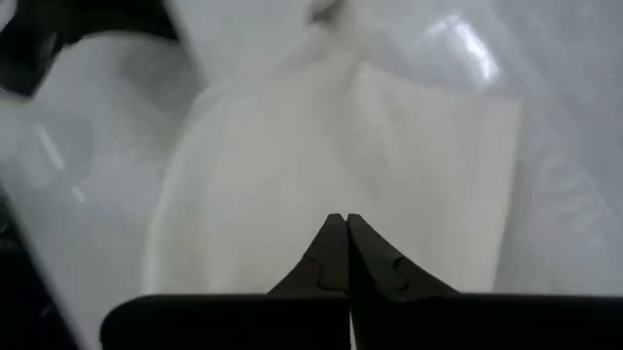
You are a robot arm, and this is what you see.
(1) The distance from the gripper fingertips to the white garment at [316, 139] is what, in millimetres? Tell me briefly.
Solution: 89 millimetres in a straight line.
